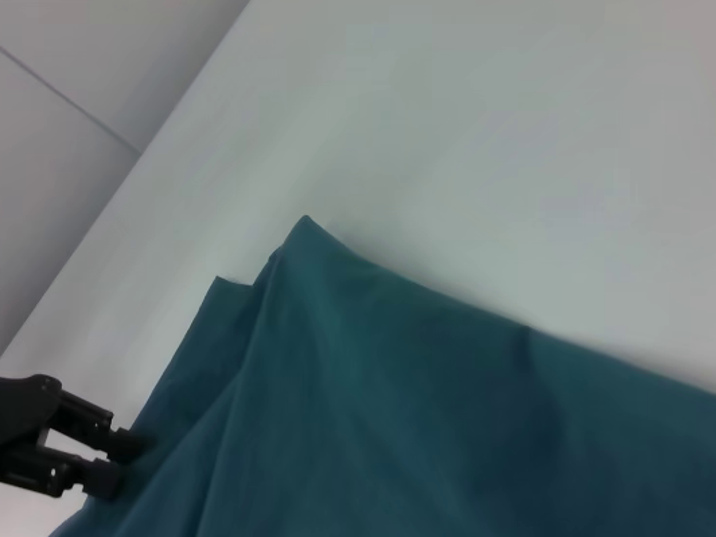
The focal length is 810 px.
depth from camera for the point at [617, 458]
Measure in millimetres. 278 millimetres
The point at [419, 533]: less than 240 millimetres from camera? nope
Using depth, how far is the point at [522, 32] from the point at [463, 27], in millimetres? 54 millimetres
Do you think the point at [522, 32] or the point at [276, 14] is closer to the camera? the point at [522, 32]
